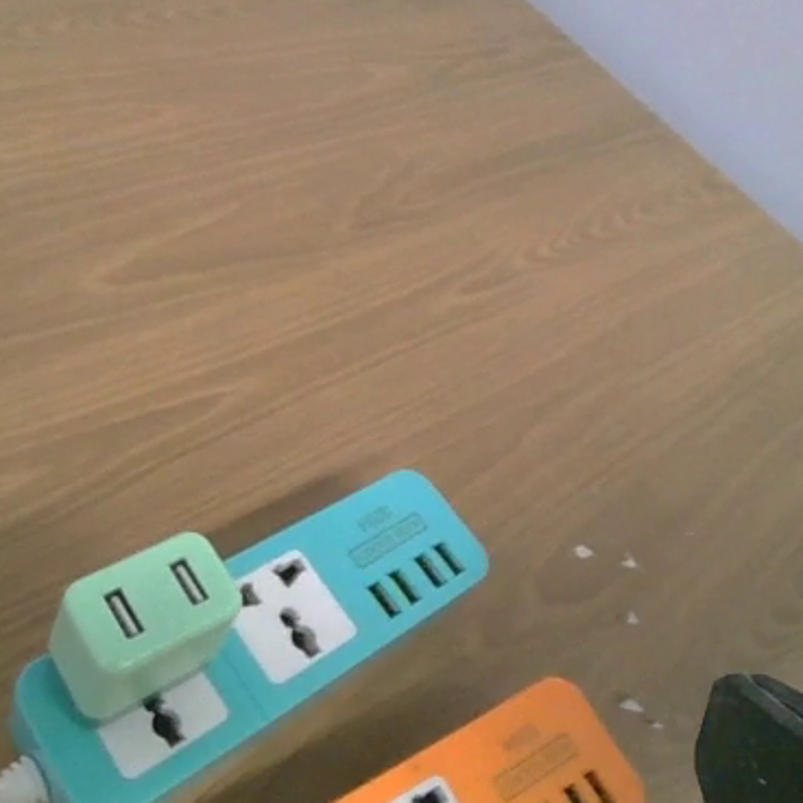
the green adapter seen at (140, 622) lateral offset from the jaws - left by 4.0 cm
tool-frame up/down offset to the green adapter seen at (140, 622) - down by 5.6 cm
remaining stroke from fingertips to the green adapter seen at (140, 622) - 9.0 cm
